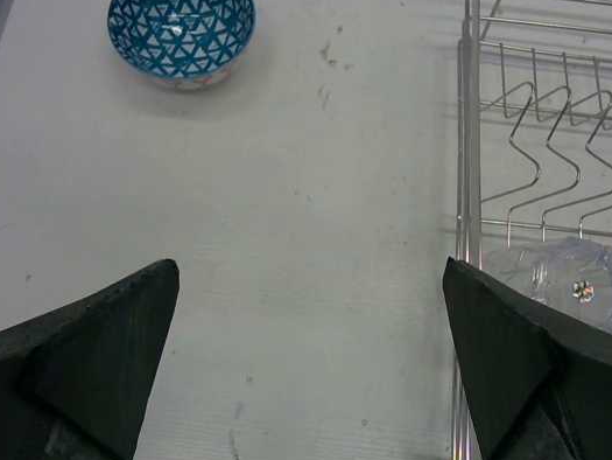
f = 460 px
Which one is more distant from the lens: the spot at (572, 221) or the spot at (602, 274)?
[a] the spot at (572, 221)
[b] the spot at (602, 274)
a
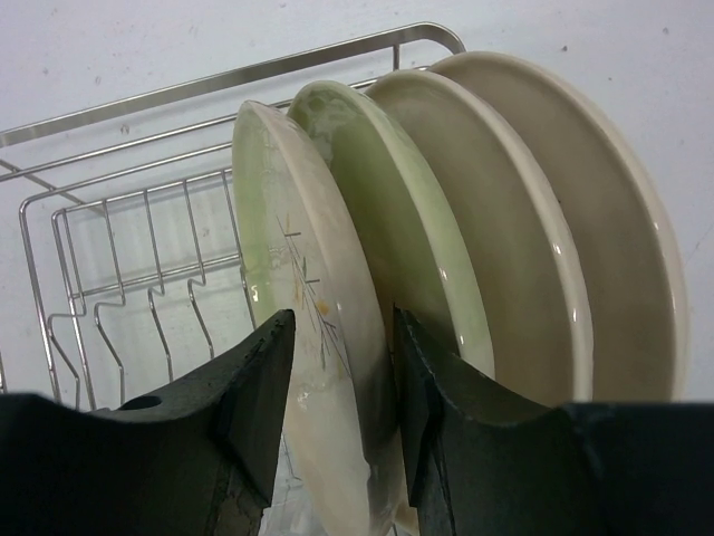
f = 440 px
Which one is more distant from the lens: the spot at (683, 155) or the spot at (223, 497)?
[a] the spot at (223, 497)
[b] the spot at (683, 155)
b
